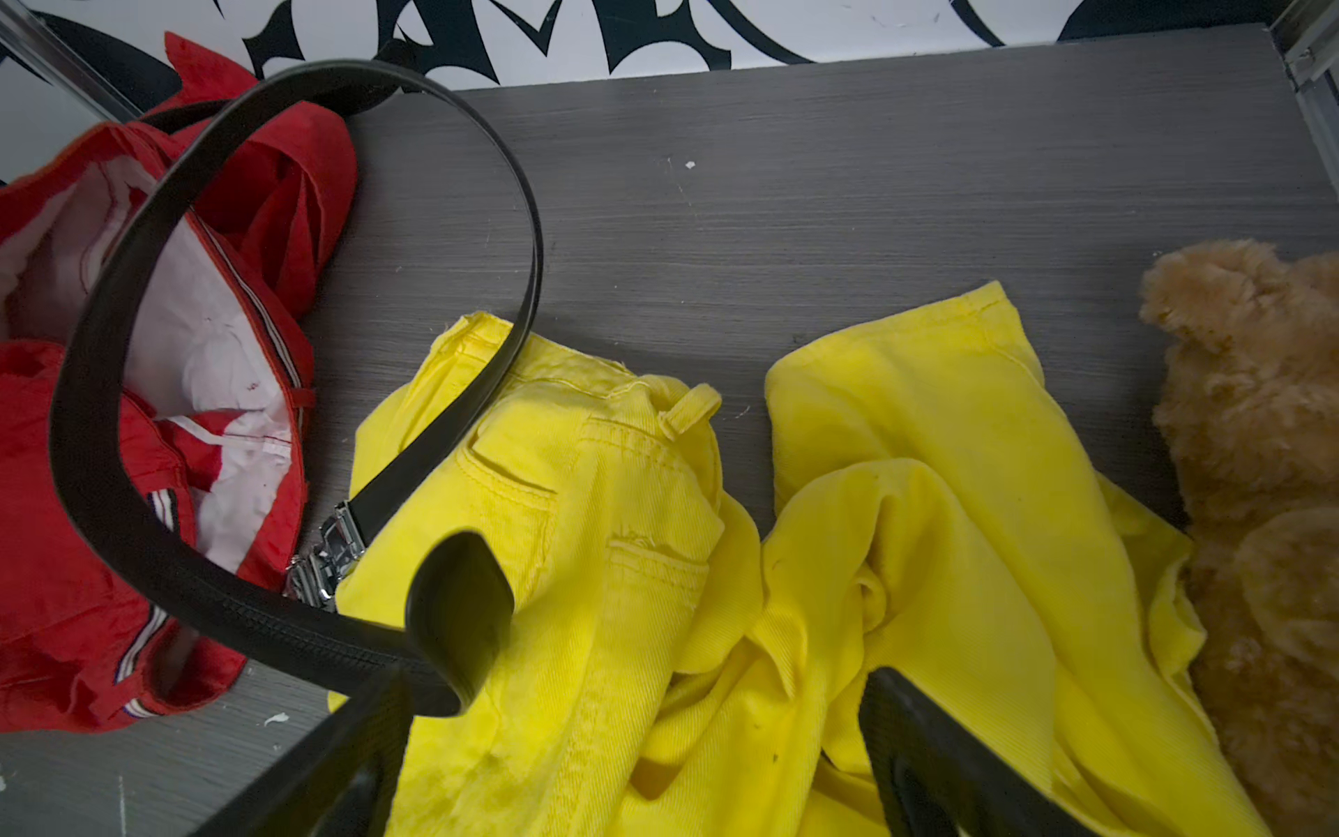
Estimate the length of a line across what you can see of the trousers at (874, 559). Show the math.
True size ≈ 39.1 cm
Opposite edges: (362, 559), (1184, 560)
Apparent size = √((1184 − 362)² + (560 − 559)²) = 822 px
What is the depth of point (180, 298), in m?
0.34
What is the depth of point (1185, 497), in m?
0.21
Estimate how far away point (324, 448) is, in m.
0.36
